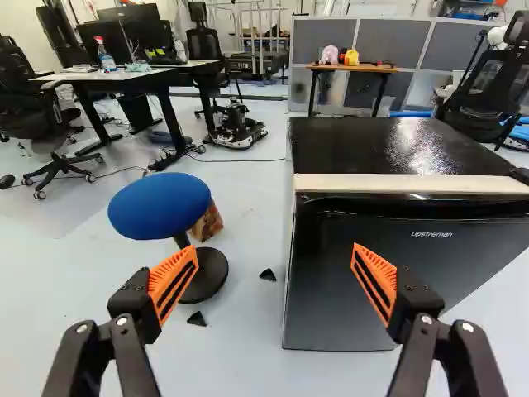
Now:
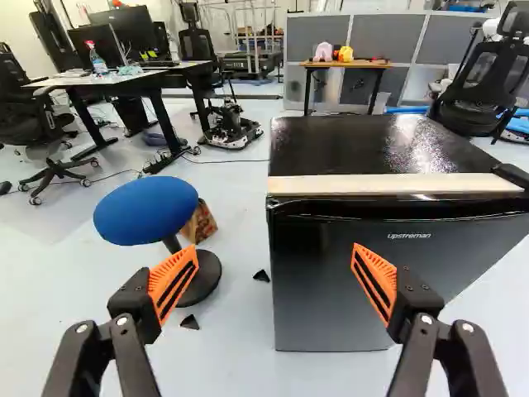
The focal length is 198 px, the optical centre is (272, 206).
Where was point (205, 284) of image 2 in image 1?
[211, 281]
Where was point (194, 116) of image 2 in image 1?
[199, 114]
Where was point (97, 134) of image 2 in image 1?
[101, 130]
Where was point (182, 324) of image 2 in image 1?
[189, 320]
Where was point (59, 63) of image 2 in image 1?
[65, 58]
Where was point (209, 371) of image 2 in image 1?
[217, 368]
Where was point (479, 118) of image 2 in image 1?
[485, 124]
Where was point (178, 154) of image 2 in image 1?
[183, 152]
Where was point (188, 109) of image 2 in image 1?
[194, 108]
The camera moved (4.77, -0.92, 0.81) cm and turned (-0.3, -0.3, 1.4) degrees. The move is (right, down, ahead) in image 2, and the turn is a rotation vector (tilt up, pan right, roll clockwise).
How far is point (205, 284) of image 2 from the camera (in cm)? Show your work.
Match in image 1: (211, 281)
Lens distortion: small
Corrected for the turn = (211, 281) rotated by (0.3, 0.3, -1.4) degrees = (214, 281)
Shift in x = 214 - 205 = 9 px, too small to triangulate
Depth: about 92.5 cm
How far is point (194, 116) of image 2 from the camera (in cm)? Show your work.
Match in image 1: (199, 114)
Lens distortion: small
Corrected for the turn = (199, 114) rotated by (0.3, 0.3, -1.4) degrees = (198, 115)
Shift in x = 198 - 194 = 4 px, too small to triangulate
Depth: about 309.6 cm
